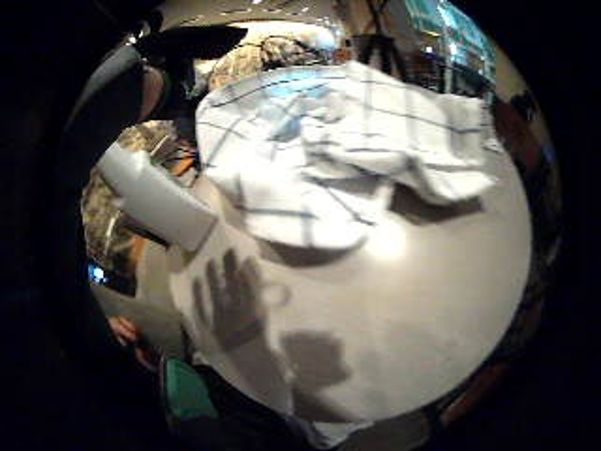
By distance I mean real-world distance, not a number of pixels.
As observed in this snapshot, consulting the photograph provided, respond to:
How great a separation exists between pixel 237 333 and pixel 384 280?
0.14 metres

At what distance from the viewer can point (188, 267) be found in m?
0.17

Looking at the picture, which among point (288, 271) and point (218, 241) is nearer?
point (288, 271)

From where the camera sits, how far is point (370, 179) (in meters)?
0.12

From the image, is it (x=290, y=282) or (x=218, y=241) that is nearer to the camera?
(x=290, y=282)

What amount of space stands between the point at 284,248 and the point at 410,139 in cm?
17.7

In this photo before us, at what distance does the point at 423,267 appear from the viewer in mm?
84

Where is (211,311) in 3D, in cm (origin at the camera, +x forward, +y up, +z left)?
(12.7, -11.1, 11.0)

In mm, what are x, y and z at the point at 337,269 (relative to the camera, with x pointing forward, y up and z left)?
(109, -42, -26)

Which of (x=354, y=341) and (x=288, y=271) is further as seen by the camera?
(x=288, y=271)

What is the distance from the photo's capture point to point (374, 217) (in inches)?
4.06

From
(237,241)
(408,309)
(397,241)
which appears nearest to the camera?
(408,309)

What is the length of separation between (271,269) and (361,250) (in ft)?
0.27

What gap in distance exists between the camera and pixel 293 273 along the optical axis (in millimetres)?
120

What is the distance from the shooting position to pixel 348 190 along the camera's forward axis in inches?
5.01

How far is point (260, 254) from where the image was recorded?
14.0 cm

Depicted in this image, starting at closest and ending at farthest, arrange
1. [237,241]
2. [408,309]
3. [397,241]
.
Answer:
1. [408,309]
2. [397,241]
3. [237,241]

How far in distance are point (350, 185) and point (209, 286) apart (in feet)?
0.65

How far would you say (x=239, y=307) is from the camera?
120 millimetres

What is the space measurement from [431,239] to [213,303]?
0.23 meters

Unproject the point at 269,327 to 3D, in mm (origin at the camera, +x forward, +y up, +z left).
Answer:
(102, -97, 31)

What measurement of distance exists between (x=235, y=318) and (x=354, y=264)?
5.04 inches

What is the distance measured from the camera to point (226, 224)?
179 mm
